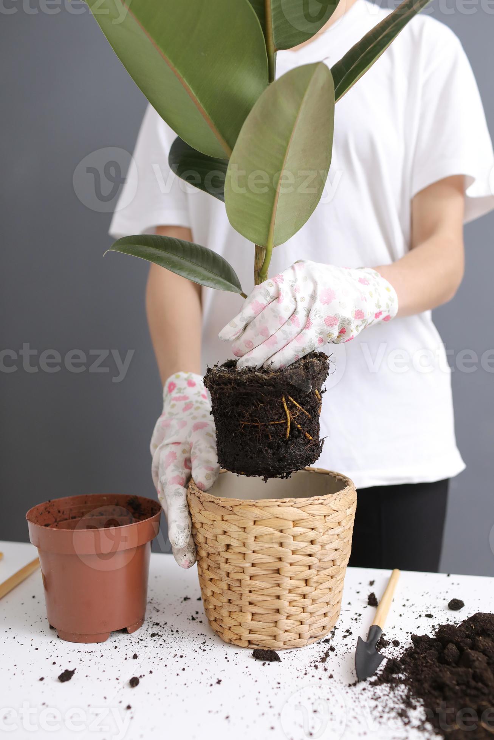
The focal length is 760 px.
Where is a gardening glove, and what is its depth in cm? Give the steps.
Position in the image: (182, 457)
Endpoints: (179, 565), (186, 373)
Apparent size = √((186 − 179)² + (565 − 373)²) = 192 px
Real size ≈ 22.1 cm
Distance from the camera = focal length × real size / apparent size = 760 × 22.1 / 192 = 87.5 cm
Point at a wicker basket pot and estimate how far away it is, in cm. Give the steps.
Position in the image: (273, 555)
Endpoints: (253, 647), (293, 474)
Apparent size = √((293 − 253)² + (647 − 474)²) = 178 px
Real size ≈ 17.7 cm
Distance from the camera = focal length × real size / apparent size = 760 × 17.7 / 178 = 75.6 cm
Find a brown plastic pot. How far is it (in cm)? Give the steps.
Position in the image: (94, 561)
Endpoints: (91, 642), (97, 494)
Apparent size = √((97 − 91)² + (642 − 494)²) = 148 px
Real size ≈ 15.4 cm
Distance from the camera = focal length × real size / apparent size = 760 × 15.4 / 148 = 79.1 cm
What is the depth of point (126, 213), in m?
1.214
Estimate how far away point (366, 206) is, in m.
1.110
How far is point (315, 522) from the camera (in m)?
0.736
